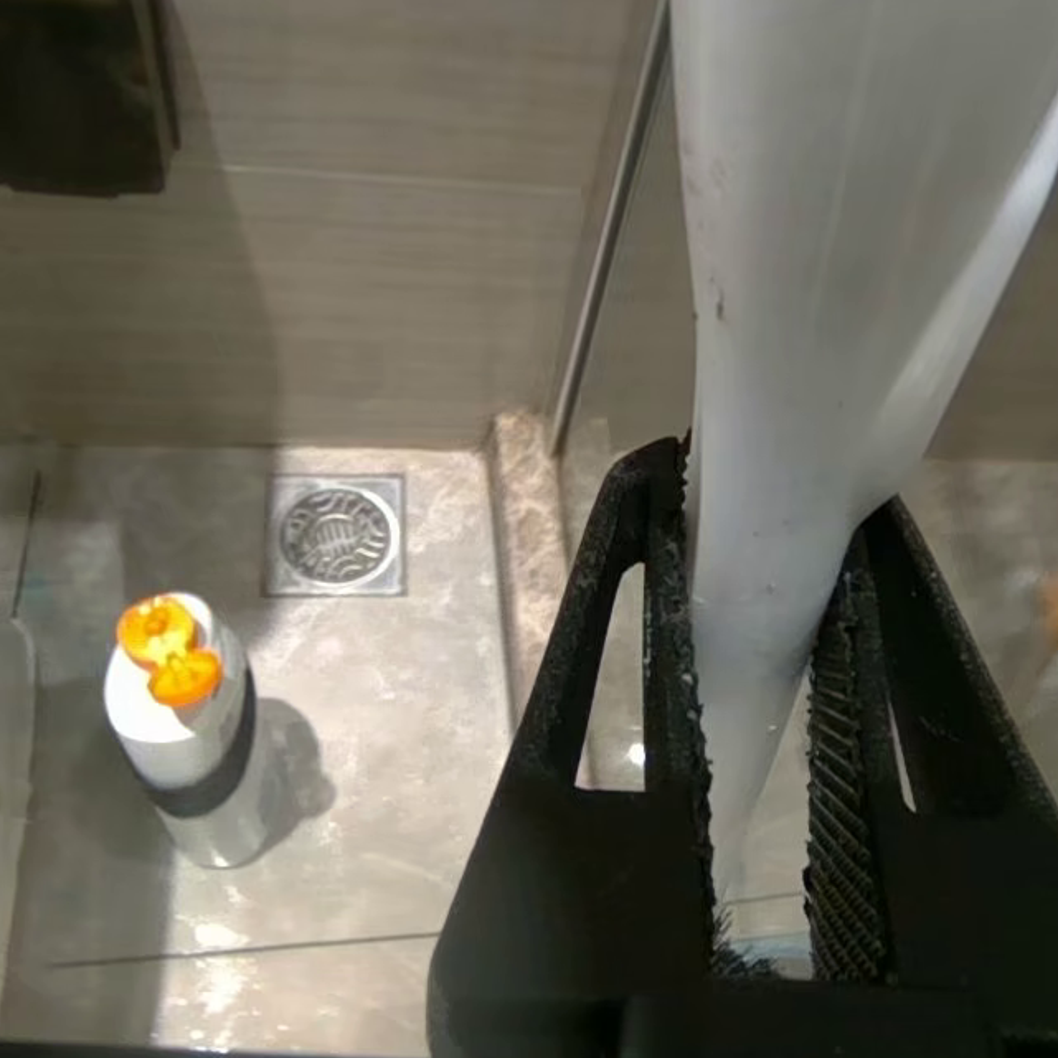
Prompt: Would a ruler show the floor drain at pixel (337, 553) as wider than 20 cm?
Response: no

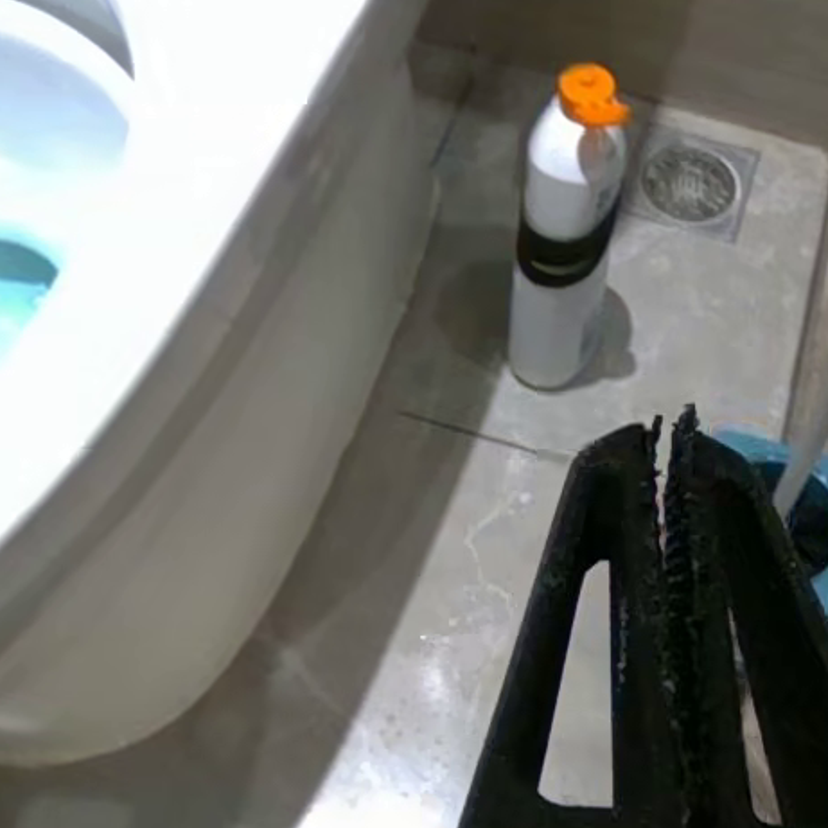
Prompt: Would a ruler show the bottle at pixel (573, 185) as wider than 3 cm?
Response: yes

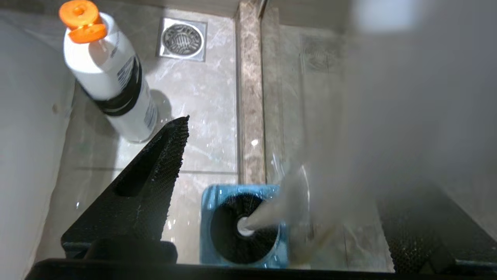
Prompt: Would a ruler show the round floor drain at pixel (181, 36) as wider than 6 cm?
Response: yes

